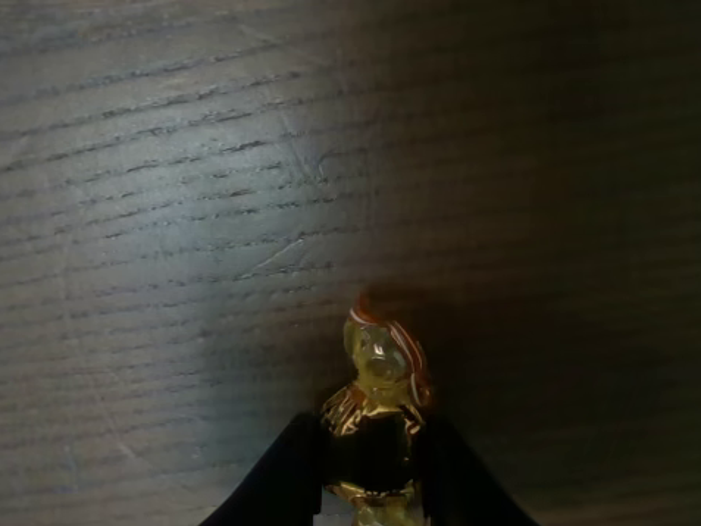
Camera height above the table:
0.090m
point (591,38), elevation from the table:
0.000m
